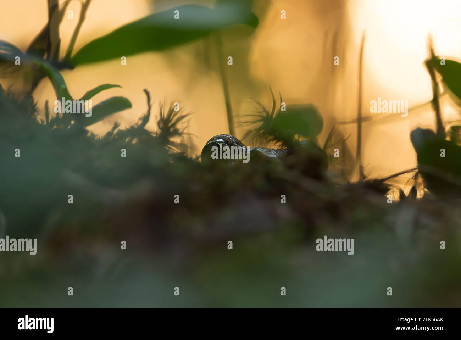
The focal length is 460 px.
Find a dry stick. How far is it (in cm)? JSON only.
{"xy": [359, 117], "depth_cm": 16.4}
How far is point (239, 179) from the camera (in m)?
0.132
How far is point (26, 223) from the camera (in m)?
0.130
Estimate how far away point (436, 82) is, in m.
0.165
